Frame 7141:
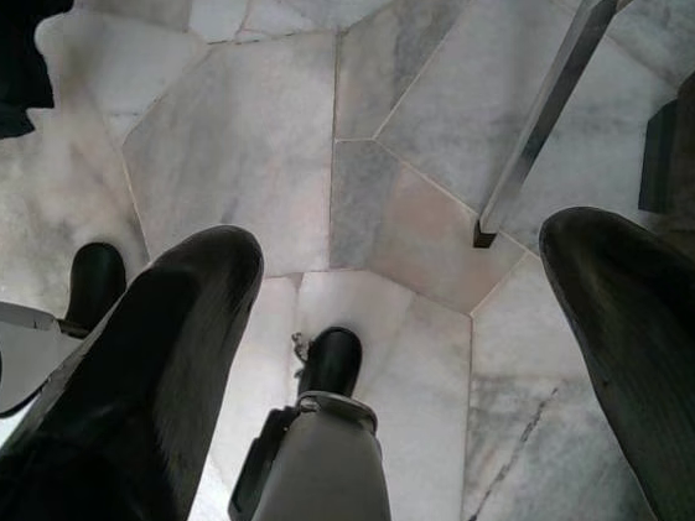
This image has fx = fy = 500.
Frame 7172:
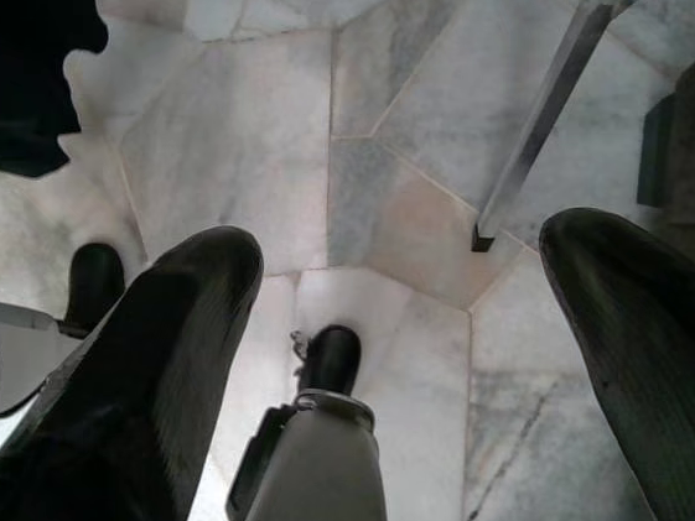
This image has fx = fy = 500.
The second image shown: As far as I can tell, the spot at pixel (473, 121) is 65.7 centimetres from the camera.
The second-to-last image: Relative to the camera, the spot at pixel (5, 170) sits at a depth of 65.1 centimetres.
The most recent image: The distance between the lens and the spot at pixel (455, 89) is 65.6 centimetres.
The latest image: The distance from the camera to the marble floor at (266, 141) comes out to 65.9 centimetres.
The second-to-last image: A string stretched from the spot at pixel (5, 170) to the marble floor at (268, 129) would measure 35.0 centimetres.
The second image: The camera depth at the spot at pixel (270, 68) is 65.6 centimetres.
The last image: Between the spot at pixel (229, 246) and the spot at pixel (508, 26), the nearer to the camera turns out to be the spot at pixel (229, 246).
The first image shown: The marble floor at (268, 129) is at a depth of 66.1 centimetres.
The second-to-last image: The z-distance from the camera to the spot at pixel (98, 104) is 65.2 centimetres.
